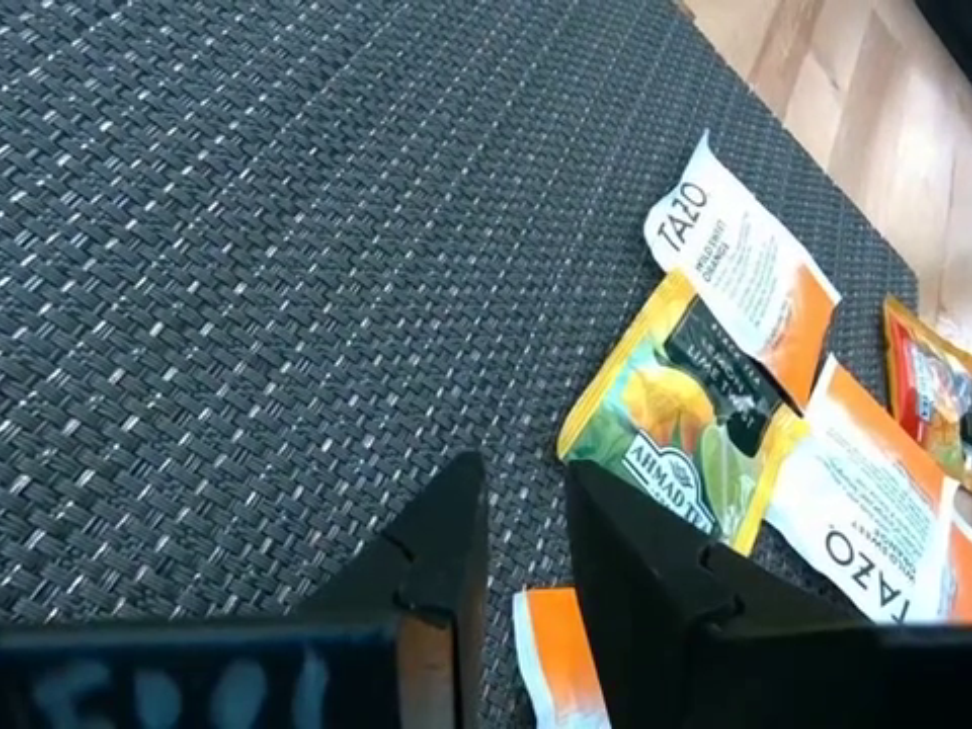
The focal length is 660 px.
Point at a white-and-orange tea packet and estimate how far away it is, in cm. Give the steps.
Location: (744, 264)
Opposite edges: (674, 188), (817, 357)
Span in pixels = sqrt((817 - 674)^2 + (357 - 188)^2) = 221 px
Physical span ≈ 7.4 cm
Distance from the camera = focal length * physical span / span in pixels = 660 * 7.4 / 221 = 22.1 cm
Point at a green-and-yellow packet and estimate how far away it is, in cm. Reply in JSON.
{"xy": [683, 426], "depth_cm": 16.8}
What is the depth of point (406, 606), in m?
0.061
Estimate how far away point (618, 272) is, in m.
0.181
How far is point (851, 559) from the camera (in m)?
0.189
